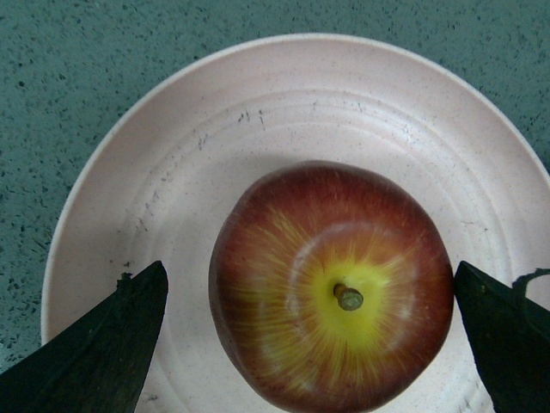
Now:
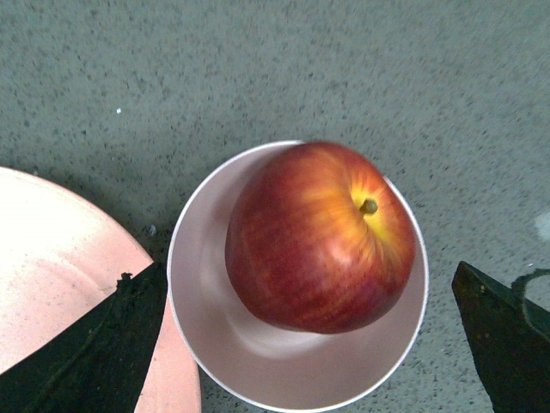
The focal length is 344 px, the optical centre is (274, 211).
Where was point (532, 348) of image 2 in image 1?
on the gripper
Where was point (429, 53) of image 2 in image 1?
out of view
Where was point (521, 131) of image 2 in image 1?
out of view
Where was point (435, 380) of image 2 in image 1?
out of view
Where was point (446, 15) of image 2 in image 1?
out of view
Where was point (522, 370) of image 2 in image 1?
on the gripper
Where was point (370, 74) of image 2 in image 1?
out of view
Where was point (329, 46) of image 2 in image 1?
out of view
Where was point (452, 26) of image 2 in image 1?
out of view
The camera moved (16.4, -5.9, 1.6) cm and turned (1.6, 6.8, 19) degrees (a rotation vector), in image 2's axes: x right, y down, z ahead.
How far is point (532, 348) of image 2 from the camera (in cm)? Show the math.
In image 1: it moves with the camera, so can't triangulate
Estimated depth ≈ 7.3 cm
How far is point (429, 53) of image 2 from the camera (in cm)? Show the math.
In image 1: out of view, so can't triangulate
Estimated depth ≈ 25.1 cm
